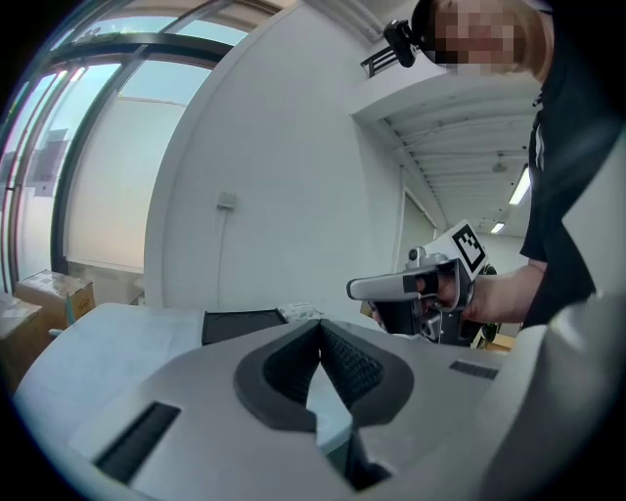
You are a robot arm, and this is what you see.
Along the optical axis, pixel (x=382, y=234) is offset behind the box seen at (x=245, y=324) by 1209 millimetres.
Pixel (x=314, y=257) lies at roughly 1045 millimetres from the camera.
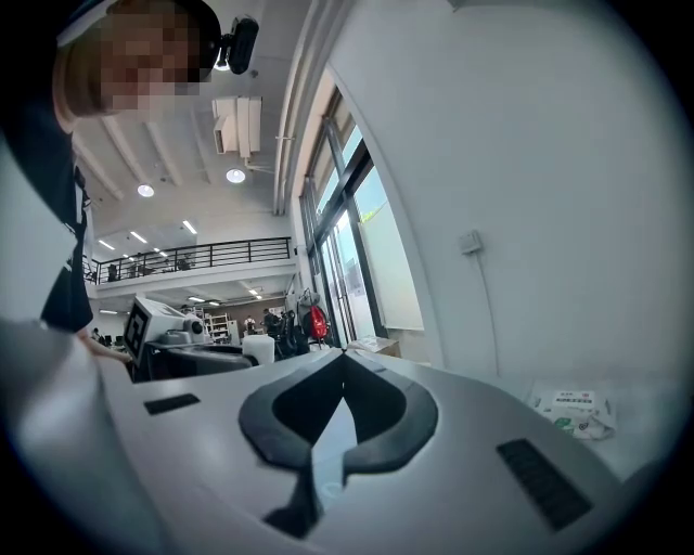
Along the optical axis, pixel (x=214, y=156) is offset behind pixel (x=394, y=270) by 1569 millimetres.
Pixel (x=399, y=209) lies at roughly 920 millimetres from the camera.
